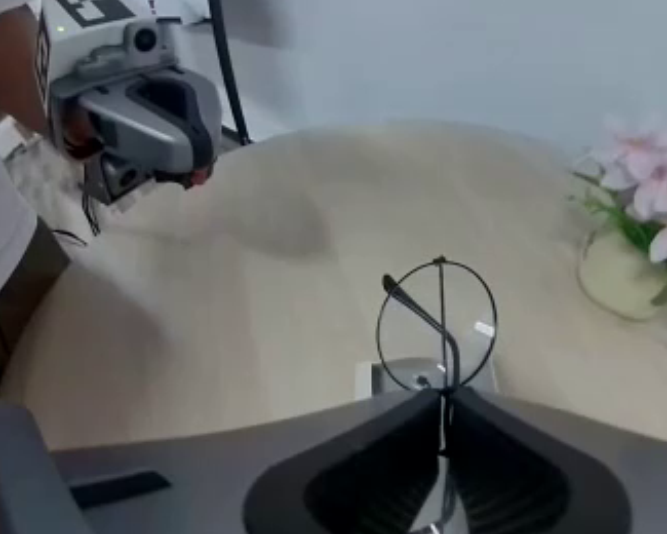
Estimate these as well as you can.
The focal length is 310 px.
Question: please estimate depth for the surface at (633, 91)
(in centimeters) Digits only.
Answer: 40.0

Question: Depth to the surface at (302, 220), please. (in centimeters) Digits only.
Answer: 37.3

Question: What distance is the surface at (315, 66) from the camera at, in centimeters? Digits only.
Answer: 110.3

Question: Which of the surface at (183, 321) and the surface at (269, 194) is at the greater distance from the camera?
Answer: surface at (269, 194)

